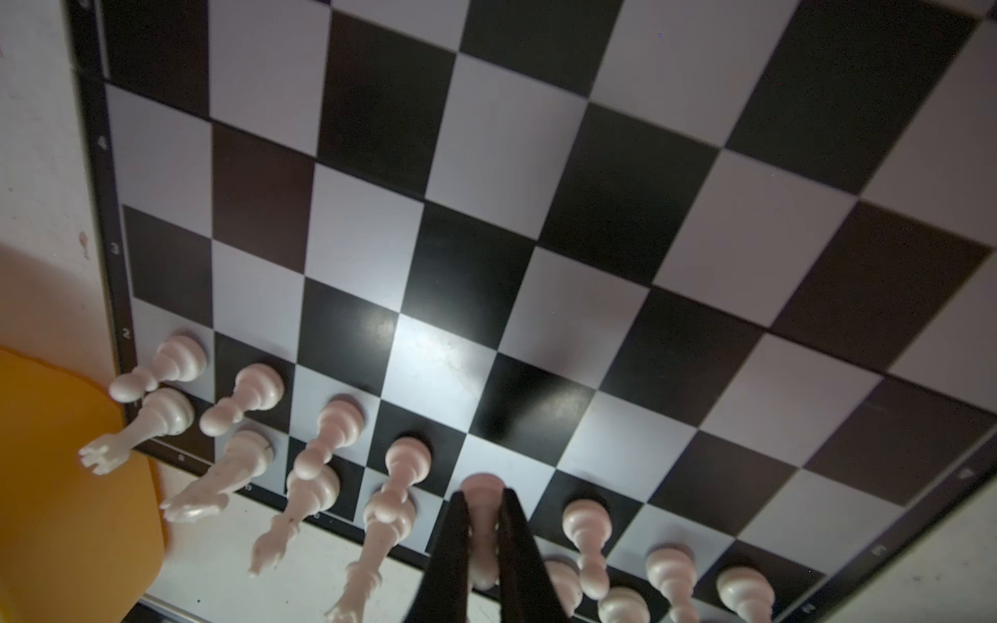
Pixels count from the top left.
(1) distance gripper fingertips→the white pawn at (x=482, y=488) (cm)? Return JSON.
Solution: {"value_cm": 0.6}
